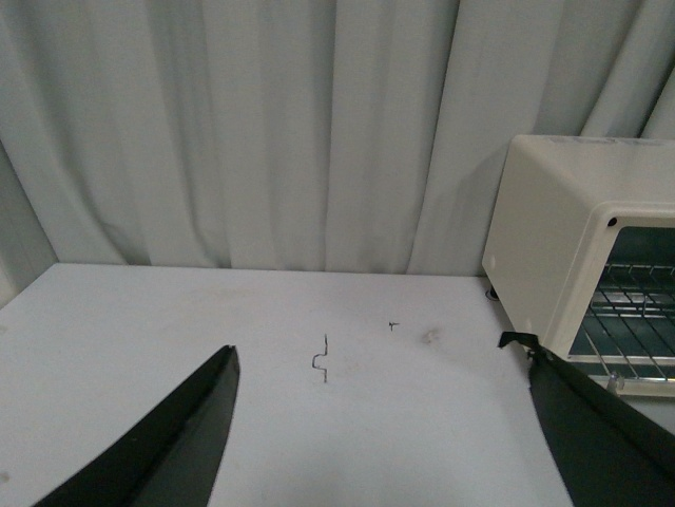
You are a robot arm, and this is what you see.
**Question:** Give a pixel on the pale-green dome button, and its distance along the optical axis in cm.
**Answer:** Not found.

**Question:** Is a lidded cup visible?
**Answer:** No.

